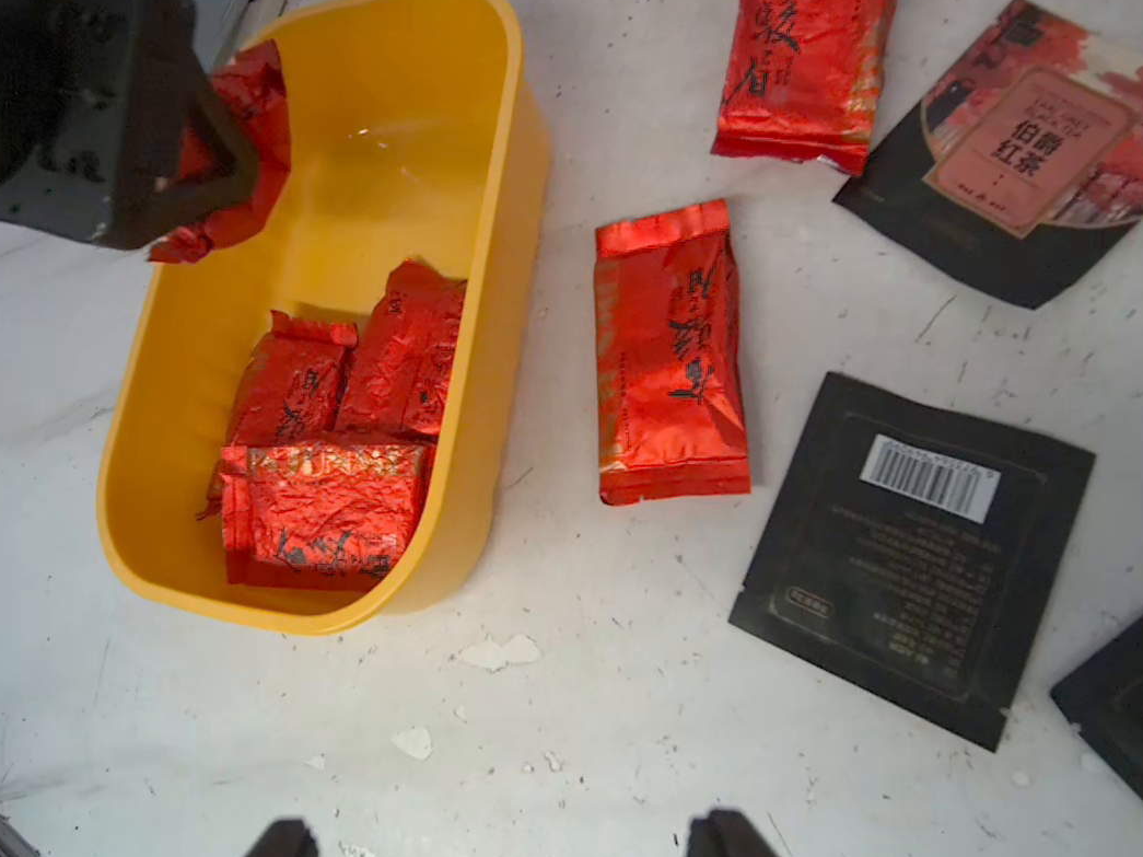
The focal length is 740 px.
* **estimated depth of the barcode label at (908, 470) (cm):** 23.6
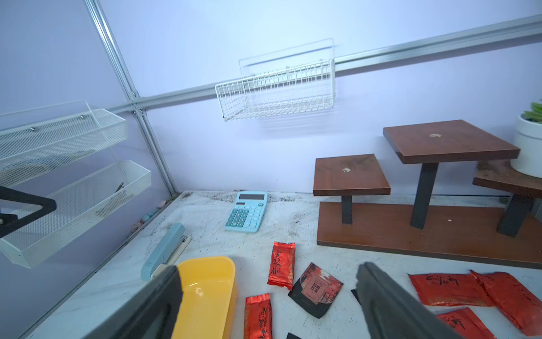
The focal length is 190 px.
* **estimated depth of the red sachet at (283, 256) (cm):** 45.0
